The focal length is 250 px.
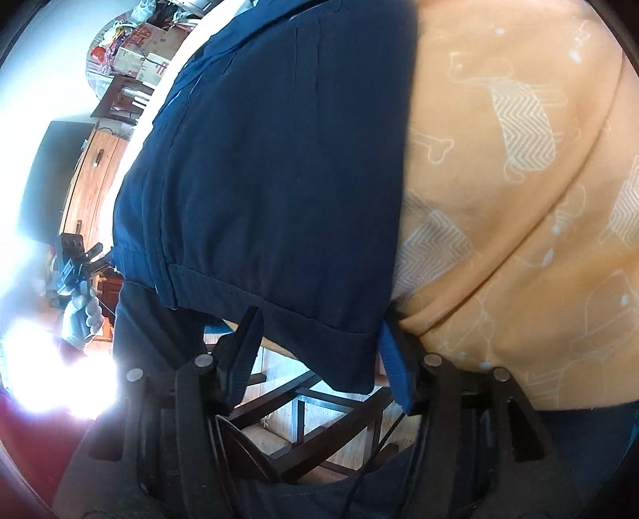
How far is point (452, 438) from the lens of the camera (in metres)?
0.044

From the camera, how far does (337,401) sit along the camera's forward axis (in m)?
0.482

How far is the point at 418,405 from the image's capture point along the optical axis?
0.063 metres

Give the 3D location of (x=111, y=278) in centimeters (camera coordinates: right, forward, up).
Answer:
(-47.7, 41.9, -4.1)

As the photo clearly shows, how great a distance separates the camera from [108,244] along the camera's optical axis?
0.522 metres

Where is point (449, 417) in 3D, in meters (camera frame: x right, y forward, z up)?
(0.035, 0.051, -0.043)

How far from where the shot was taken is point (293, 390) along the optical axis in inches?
20.90

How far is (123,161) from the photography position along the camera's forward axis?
2.266 feet

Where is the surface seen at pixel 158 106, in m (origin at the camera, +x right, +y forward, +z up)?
(-0.501, 0.539, 0.475)

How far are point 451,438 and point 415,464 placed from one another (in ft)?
0.037

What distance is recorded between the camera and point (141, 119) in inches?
27.36

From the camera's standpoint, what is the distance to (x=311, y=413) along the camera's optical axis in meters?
0.885

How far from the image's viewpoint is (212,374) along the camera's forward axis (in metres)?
0.069
